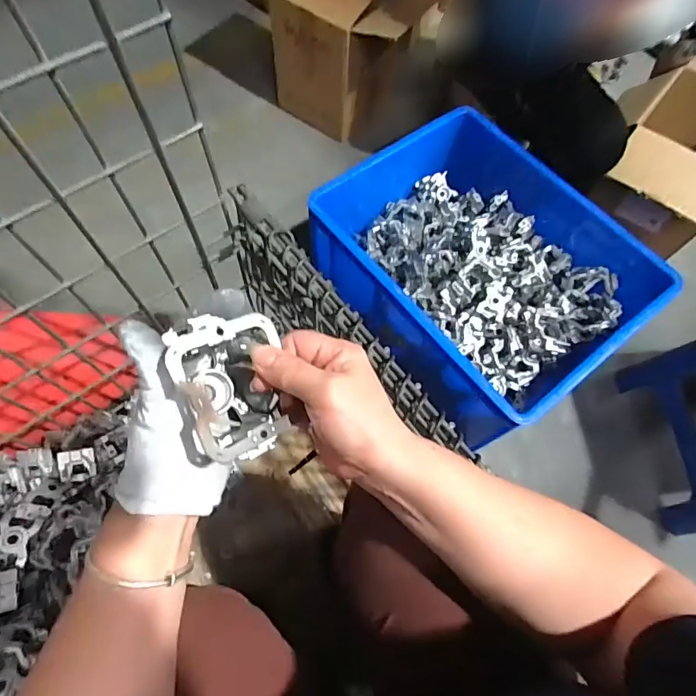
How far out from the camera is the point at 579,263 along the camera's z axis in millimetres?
870

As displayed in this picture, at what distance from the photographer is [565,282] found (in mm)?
858

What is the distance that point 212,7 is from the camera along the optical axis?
152.1cm

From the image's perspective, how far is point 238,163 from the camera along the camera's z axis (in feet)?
4.039

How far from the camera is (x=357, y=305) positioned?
0.856 m

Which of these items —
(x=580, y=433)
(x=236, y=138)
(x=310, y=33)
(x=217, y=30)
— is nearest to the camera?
(x=580, y=433)

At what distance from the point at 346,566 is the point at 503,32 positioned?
105.6 centimetres

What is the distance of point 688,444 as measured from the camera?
835 millimetres

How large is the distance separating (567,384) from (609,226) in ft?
1.195

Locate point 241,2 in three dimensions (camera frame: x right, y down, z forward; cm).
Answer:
(-35.7, -115.4, 151.4)

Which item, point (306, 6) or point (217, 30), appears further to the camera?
point (217, 30)

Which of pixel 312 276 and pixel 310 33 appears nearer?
pixel 312 276

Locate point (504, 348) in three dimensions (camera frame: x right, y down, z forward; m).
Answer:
(0.267, 0.001, 0.767)

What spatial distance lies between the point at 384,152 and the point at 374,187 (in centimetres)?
7.3

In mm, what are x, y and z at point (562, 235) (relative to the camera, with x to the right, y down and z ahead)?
(428, -224, 903)

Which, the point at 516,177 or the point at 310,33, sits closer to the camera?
the point at 516,177

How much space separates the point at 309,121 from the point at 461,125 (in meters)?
0.496

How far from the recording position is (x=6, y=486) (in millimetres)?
598

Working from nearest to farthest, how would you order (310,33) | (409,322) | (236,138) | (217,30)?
(409,322) → (310,33) → (236,138) → (217,30)

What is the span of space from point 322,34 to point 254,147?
33.6 centimetres

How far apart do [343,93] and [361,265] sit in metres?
0.584

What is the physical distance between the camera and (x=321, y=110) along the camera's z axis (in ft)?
3.901

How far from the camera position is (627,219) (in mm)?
1119
